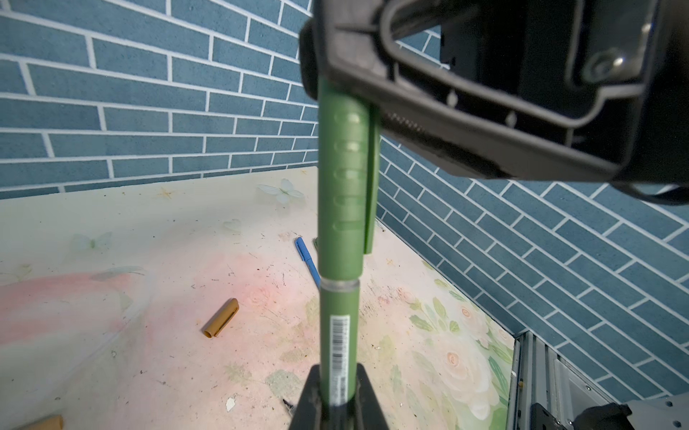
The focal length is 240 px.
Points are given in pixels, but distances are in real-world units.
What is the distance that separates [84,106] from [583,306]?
0.97 m

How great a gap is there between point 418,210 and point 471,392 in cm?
43.2

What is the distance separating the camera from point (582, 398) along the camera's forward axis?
0.52 meters

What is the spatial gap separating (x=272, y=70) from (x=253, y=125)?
114 mm

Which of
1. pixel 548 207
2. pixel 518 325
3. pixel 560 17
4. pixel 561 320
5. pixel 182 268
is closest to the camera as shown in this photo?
pixel 560 17

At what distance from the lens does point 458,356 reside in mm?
461

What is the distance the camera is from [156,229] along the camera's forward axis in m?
0.40

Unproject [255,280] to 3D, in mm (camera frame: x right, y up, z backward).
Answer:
(-133, -70, -402)

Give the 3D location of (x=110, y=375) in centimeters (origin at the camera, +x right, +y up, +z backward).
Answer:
(-23.5, -13.6, -25.1)

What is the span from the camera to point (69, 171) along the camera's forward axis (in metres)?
0.37

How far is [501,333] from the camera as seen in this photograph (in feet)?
1.86

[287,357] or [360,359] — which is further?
[360,359]

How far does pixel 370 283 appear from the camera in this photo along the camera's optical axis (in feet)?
1.65

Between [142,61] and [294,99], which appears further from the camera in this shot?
[294,99]

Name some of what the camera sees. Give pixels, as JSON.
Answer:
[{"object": "green cap", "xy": [345, 178]}]

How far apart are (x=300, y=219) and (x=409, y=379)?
14.35 inches

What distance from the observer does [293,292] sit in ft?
1.35

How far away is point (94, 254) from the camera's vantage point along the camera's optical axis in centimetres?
33.0
